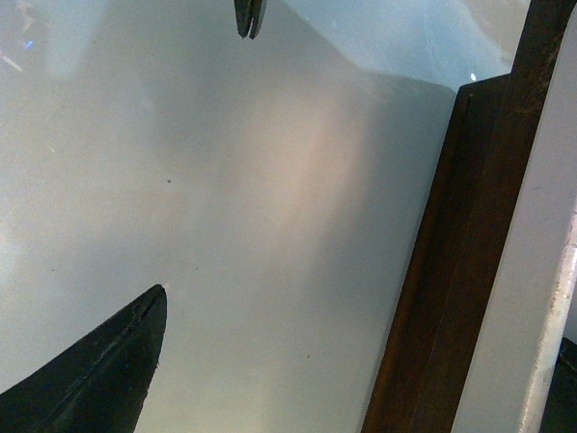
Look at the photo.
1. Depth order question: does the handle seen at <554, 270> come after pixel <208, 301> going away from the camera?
no
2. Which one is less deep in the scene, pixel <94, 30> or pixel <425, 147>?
pixel <94, 30>
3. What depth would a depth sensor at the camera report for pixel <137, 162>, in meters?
0.186 m
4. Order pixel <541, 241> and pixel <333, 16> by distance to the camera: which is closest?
pixel <541, 241>
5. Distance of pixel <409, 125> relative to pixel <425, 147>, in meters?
0.023 m
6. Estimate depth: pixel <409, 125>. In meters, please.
0.278 m
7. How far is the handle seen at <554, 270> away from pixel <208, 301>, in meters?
0.166 m
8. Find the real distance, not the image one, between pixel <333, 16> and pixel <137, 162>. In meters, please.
0.150 m
